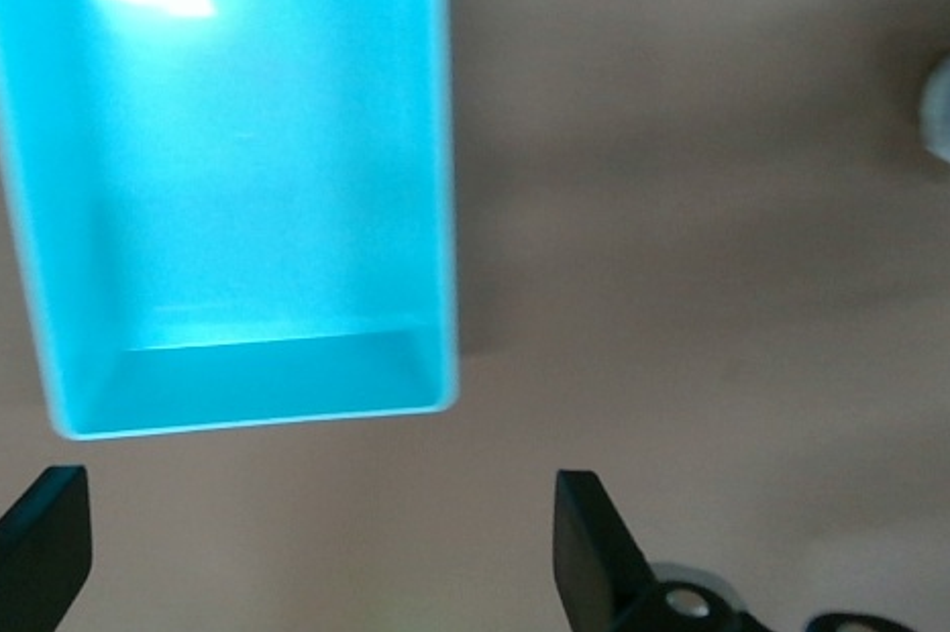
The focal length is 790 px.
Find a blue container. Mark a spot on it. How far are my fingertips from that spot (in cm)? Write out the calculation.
Where the fingertips would meet: at (321, 515), depth ~ 16.4 cm
Blue container: at (213, 39), depth ~ 51.6 cm
Ahead = object depth - fingertip depth = 51.6 - 16.4 = 35.2 cm
Right of the fingertips ~ -9.3 cm
Down from the fingertips ~ -17.8 cm
Total distance = sqrt(ahead**2 + right**2 + down**2) = sqrt(35.2**2 + (-9.3)**2 + (-17.8)**2) = 40.5 cm
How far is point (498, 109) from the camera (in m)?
0.541
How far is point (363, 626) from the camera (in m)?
0.659
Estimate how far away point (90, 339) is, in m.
0.526
